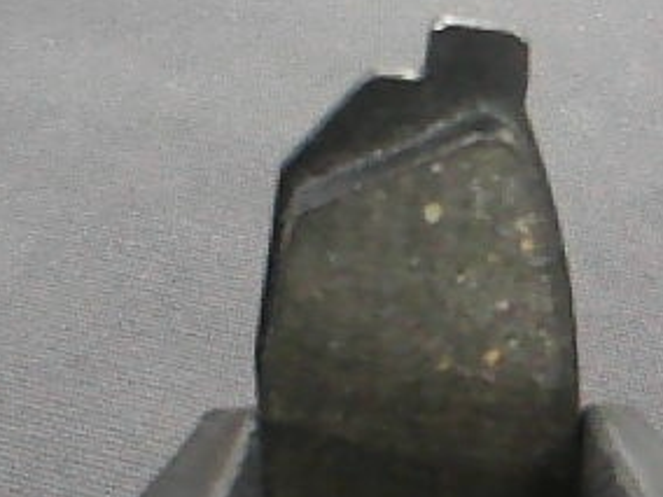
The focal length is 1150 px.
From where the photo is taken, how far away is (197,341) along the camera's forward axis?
1.365ft

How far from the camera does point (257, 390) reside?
0.420 feet

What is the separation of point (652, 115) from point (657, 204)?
0.056 meters

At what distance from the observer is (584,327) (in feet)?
1.329

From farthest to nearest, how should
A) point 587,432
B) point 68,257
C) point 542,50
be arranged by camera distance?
point 542,50, point 68,257, point 587,432

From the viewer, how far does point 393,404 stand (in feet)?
0.392

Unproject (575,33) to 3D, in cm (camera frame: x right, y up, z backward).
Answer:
(11.4, 10.0, -53.2)

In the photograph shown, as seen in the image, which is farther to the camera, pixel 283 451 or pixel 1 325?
pixel 1 325

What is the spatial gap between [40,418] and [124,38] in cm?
21.8

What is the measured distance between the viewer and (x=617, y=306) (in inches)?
16.20

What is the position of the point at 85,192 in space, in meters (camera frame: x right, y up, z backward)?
(-0.099, 0.023, -0.476)

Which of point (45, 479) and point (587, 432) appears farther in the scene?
point (45, 479)

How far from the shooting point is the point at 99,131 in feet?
1.646

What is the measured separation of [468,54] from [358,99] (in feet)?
0.043

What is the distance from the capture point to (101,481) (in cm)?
37.9

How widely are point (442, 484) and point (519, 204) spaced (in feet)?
0.099

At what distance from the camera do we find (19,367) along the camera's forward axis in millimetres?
415

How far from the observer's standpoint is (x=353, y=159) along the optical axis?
0.394 feet

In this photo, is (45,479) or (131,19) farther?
(131,19)

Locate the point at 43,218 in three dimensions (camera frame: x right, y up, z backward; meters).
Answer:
(-0.113, 0.012, -0.467)

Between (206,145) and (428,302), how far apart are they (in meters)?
0.380

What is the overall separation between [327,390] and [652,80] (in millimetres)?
419

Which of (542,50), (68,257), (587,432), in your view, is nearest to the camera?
(587,432)
